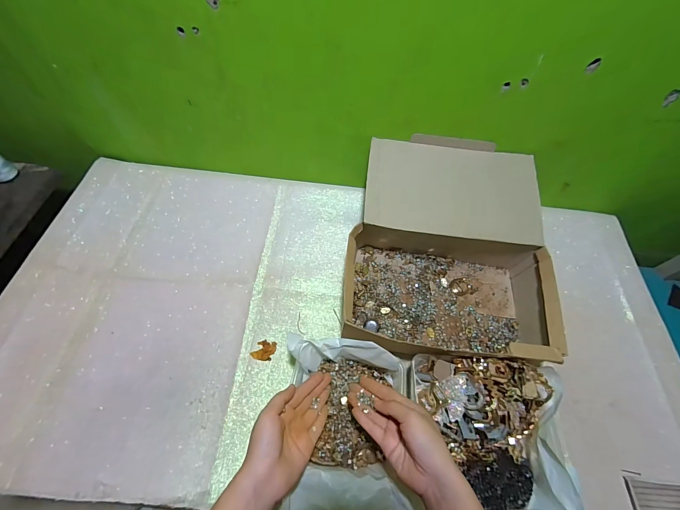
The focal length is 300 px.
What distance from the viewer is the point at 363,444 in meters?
0.422

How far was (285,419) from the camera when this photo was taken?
0.365 meters

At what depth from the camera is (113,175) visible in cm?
65.5

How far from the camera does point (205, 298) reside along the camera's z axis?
1.813ft

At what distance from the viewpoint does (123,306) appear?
0.535 m

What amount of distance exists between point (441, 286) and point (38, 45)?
798mm

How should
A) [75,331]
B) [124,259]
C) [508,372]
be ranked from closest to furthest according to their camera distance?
1. [508,372]
2. [75,331]
3. [124,259]

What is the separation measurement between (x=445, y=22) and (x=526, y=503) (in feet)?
2.263

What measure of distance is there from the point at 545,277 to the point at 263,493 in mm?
499

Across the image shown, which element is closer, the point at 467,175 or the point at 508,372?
the point at 508,372

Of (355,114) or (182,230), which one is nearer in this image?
(355,114)

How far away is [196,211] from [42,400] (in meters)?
0.394

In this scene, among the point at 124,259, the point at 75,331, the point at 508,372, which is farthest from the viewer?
the point at 124,259

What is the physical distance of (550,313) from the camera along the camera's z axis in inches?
18.37

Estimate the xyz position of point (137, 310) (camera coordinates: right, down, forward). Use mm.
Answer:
(-357, 98, 533)

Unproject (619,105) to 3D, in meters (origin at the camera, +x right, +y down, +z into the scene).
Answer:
(0.447, -0.238, 0.485)

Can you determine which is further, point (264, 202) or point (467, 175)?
point (264, 202)

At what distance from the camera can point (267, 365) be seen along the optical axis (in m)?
0.501

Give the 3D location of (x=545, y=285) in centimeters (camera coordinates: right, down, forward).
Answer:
(33.4, 5.0, 49.2)

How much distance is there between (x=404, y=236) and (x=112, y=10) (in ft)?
1.864

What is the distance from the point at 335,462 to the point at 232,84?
62.0cm

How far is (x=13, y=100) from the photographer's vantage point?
23.16 inches

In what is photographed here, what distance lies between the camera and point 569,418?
0.485 m
